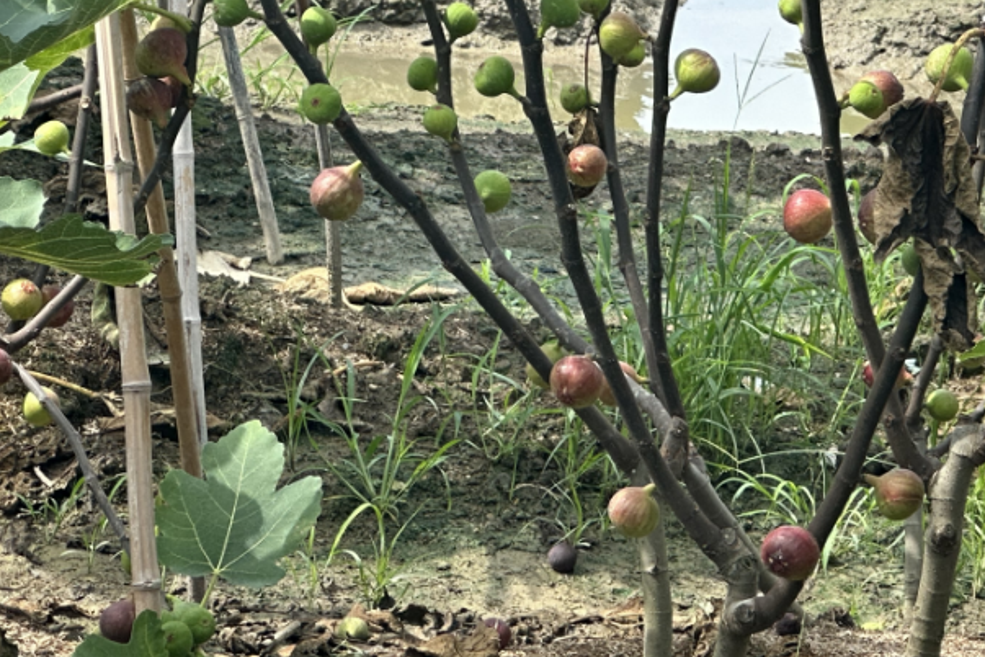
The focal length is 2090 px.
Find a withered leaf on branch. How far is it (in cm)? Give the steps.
Position in the image: (931, 210)
Edge pixels: (905, 102), (967, 347)
Size in the image = sqrt((967 - 905)^2 + (347 - 102)^2) = 253 px
Actual size ≈ 23.6 cm
Distance from the camera = focal length * actual size / size in the image = 2090 * 23.6 / 253 = 195.0 cm
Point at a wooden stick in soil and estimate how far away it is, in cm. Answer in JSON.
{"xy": [126, 296], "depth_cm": 216.6}
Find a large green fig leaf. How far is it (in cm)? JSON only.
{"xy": [79, 249], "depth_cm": 184.9}
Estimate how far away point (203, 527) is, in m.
2.090
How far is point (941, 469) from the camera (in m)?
2.495
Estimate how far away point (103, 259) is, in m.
1.869
